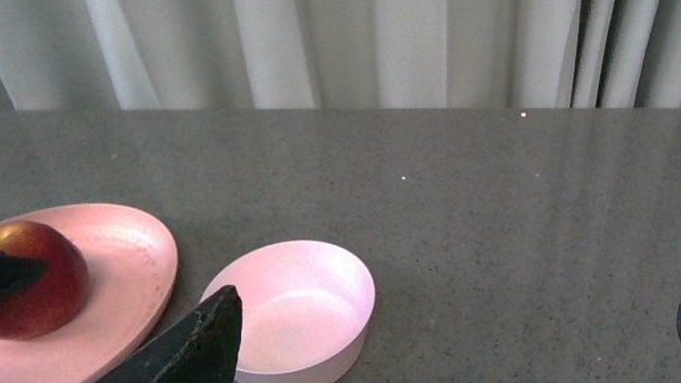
Input: Find: distance between gripper tips and the apple. Answer in a sentence.
Output: The straight-line distance between the gripper tips and the apple is 0.389 meters.
Input: fingertip offset to the bowl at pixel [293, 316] in gripper frame? Answer in a sentence.
Output: The three-part move needed to put the fingertips on the bowl is 0.103 meters to the left, 0.221 meters down and 0.223 meters forward.
